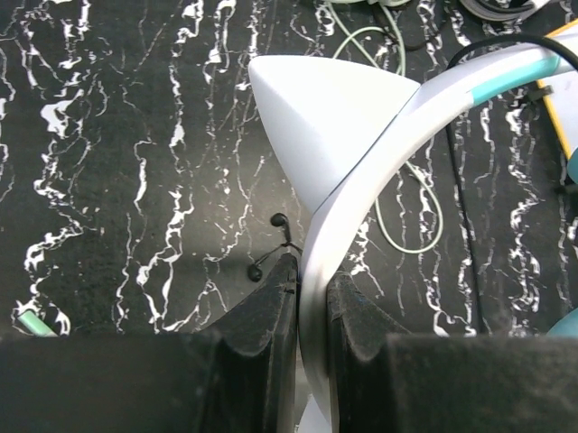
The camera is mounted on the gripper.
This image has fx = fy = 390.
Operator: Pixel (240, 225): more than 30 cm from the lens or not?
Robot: Yes.
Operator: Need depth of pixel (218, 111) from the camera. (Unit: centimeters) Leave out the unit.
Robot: 47.5
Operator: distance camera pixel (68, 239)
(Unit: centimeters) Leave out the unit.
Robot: 42.5
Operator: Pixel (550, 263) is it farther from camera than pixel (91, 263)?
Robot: Yes.
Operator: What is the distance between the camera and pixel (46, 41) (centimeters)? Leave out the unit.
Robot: 44.5
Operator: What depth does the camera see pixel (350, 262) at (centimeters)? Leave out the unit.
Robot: 48.6
